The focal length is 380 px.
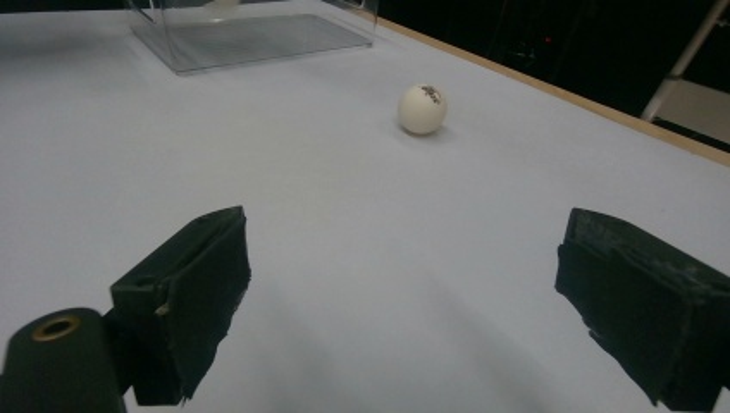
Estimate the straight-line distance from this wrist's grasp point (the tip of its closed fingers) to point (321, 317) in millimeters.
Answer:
77

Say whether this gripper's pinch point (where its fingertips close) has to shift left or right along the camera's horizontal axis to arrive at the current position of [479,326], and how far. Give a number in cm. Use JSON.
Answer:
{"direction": "right", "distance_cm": 4.5}

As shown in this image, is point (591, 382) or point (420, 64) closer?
point (591, 382)

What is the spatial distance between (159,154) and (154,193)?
45mm

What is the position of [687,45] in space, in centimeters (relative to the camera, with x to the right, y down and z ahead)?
(105.1, -52.2, 120.9)

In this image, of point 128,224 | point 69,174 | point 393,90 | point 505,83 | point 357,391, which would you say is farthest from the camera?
point 505,83

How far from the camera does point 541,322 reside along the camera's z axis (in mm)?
179

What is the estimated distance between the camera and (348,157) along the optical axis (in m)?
0.276

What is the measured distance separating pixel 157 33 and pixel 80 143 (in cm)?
16.2

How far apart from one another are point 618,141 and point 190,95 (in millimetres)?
389

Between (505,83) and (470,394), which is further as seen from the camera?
(505,83)

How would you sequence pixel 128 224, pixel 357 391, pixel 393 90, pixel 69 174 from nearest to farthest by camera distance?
pixel 357 391
pixel 128 224
pixel 69 174
pixel 393 90

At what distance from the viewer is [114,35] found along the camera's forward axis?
42.1 cm

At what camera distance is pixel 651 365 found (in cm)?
6.5

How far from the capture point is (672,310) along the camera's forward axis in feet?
0.198

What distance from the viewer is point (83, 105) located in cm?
29.5

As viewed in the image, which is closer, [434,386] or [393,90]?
[434,386]

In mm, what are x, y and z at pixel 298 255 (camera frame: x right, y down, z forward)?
(-34, 26, 197)

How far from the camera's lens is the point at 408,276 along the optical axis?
193 mm

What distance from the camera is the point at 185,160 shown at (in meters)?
0.251

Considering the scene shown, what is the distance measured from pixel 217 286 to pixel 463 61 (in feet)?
1.577

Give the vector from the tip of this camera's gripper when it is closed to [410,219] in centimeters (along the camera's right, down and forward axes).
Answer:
(1.9, 0.2, 11.6)

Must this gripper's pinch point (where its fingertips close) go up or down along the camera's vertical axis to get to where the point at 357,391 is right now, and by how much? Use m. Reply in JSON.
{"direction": "down", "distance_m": 0.066}

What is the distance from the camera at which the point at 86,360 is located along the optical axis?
5.2 cm

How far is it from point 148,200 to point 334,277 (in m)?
0.122

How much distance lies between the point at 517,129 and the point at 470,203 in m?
0.135

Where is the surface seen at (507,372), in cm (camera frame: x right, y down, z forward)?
(6.0, 7.0, 15.8)
